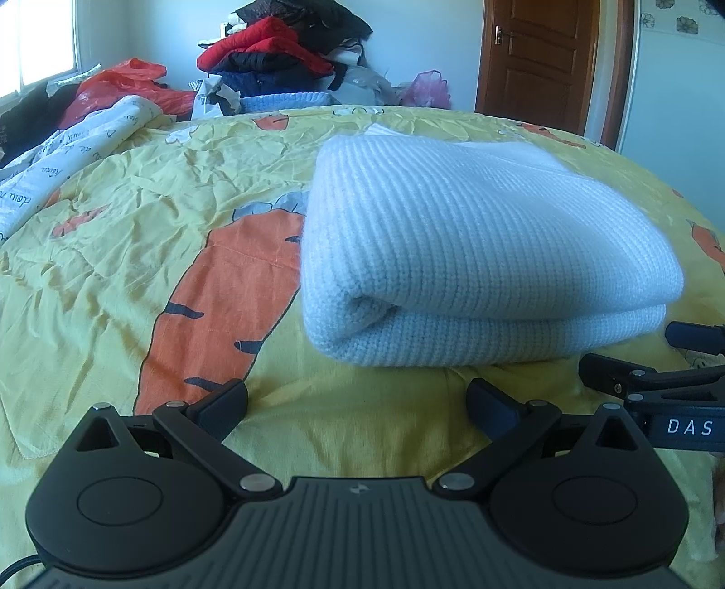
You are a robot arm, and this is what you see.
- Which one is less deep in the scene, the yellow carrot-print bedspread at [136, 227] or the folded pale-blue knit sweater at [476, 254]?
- The folded pale-blue knit sweater is closer.
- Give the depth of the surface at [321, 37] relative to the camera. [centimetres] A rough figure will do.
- 140 cm, roughly.
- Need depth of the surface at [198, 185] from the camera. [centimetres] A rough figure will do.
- Maybe 31 cm.
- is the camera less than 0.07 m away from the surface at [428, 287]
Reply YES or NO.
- NO
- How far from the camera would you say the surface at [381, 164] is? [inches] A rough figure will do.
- Estimated at 7 in.
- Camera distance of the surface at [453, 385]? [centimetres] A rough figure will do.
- I'd say 15 cm.
